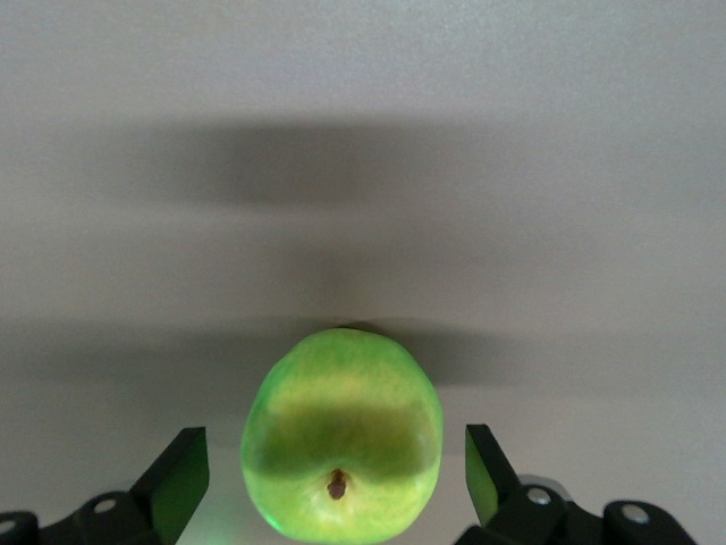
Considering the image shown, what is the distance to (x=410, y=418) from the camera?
157 millimetres

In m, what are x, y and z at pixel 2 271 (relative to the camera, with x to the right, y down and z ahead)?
(-0.165, -0.001, 0.197)

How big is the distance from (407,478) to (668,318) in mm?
136

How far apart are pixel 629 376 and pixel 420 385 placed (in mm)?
108

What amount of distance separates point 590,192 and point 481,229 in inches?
1.72

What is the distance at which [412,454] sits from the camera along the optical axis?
6.06 inches

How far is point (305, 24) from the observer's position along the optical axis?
15.0 cm

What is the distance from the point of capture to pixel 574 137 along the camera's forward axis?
162 millimetres

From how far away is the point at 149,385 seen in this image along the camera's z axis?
0.727ft

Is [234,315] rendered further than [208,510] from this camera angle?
No

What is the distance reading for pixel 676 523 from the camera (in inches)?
3.68

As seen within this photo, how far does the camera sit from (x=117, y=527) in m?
0.096

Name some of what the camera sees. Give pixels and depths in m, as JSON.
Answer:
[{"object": "apple", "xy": [343, 436], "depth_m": 0.149}]

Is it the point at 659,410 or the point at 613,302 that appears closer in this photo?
the point at 613,302

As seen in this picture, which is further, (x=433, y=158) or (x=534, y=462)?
(x=534, y=462)

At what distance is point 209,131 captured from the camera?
6.56 inches

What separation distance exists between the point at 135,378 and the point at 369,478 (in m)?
0.137

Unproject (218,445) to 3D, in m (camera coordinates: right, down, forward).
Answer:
(-0.080, 0.093, 0.238)
